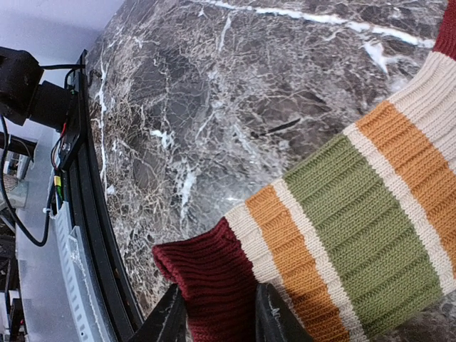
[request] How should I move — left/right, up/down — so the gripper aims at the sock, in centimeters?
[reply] right: 4.6, up: 3.3
